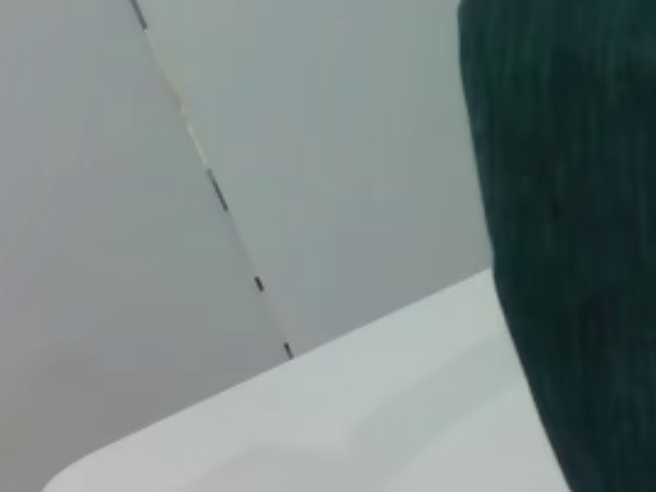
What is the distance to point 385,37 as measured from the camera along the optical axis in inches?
54.22

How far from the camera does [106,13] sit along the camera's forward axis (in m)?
1.386

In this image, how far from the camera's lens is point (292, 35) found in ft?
4.530

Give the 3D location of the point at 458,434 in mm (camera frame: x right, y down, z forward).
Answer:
(49, 70, 555)

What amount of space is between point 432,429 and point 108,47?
892 mm

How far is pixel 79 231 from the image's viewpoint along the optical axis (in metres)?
1.407

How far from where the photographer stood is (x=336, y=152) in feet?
4.610

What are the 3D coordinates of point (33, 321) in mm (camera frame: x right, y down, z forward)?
(-272, 69, 1407)

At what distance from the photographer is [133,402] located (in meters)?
1.427

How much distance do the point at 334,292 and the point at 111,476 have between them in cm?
76.5

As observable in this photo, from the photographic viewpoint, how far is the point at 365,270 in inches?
56.22

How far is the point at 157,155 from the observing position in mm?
1406

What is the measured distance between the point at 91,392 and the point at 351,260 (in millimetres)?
270

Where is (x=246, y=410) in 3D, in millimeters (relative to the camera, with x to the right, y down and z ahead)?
(-37, 74, 686)

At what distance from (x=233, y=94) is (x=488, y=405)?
0.865 meters

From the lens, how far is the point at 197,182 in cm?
141.2
